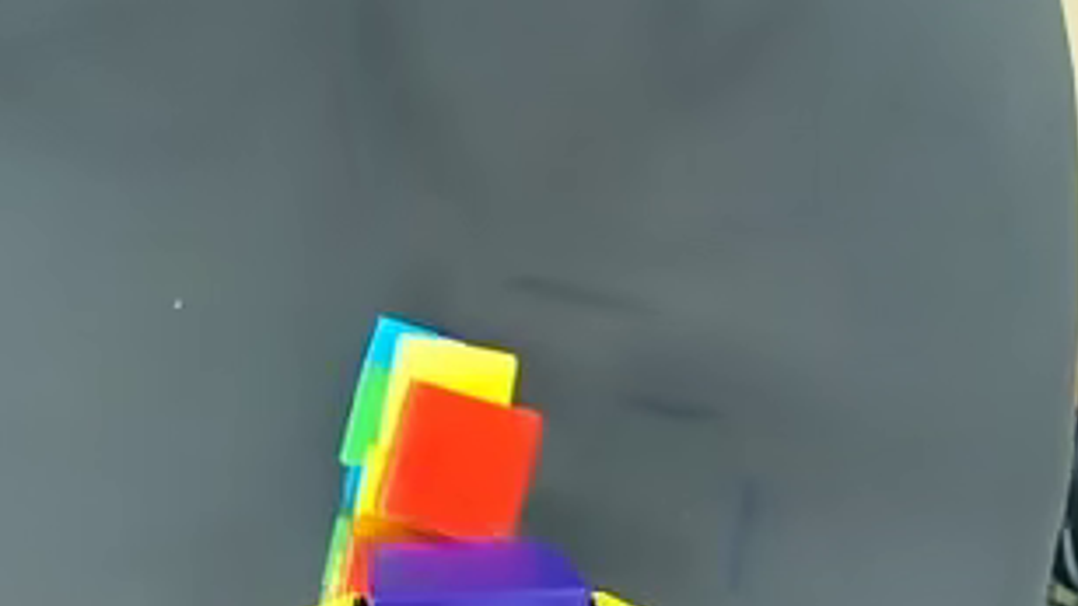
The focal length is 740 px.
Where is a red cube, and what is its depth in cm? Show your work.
Pixel: (460, 464)
Edge pixels: (389, 448), (525, 483)
Size in the image = sqrt((525 - 389)^2 + (483 - 448)^2) = 140 px
Real size: about 3.0 cm
Distance = focal length * real size / size in the image = 740 * 3.0 / 140 = 15.9 cm
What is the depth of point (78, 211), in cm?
25.7
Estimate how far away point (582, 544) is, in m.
0.278
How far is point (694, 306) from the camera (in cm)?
29.3
